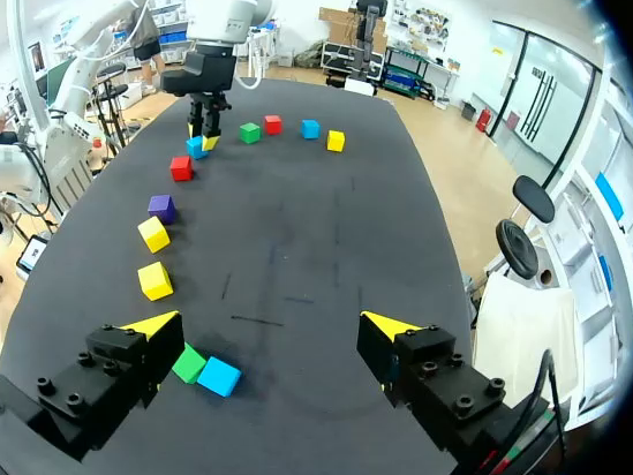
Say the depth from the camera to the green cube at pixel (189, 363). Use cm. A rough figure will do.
18 cm
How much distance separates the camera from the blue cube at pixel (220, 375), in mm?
183 mm
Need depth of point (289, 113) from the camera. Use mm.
557 mm
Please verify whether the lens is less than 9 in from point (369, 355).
yep
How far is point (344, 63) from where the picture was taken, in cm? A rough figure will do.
295 cm
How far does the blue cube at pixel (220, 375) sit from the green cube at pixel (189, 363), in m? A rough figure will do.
0.03 m
